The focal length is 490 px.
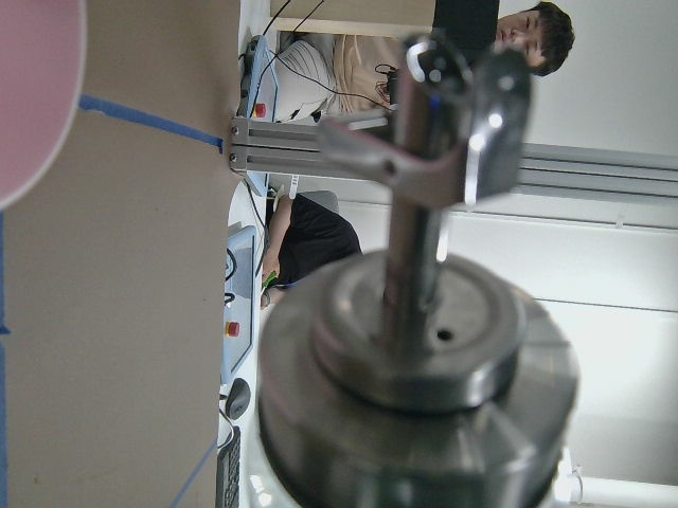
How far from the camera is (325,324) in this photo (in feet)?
0.434

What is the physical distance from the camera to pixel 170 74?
43.3cm

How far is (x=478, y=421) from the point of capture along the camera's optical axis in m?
0.118

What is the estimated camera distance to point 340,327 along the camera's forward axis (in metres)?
0.130

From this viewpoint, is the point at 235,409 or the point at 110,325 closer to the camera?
the point at 110,325

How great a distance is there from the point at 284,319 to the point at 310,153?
0.478 meters

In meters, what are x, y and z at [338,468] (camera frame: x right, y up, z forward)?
(0.000, -0.050, 0.114)

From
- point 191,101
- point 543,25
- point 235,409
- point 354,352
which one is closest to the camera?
point 354,352

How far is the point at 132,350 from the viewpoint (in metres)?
0.410

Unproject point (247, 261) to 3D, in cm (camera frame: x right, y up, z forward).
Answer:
(-20.2, -2.1, 106.3)

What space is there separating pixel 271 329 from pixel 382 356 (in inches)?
1.49

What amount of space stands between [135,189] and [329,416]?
12.84 inches

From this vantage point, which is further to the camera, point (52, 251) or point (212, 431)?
point (212, 431)

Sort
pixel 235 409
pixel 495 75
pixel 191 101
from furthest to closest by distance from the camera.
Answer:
pixel 235 409, pixel 191 101, pixel 495 75

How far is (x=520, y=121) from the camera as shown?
107 millimetres

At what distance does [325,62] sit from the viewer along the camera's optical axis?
5.175 feet

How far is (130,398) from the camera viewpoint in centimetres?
41.3

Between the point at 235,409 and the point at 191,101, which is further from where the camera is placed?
the point at 235,409

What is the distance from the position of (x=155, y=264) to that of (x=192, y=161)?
123mm

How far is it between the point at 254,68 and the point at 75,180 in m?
0.765

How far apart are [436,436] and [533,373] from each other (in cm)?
3.4

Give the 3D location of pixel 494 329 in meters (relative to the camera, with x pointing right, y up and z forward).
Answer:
(0.040, -0.020, 0.128)

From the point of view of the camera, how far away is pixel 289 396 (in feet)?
0.407
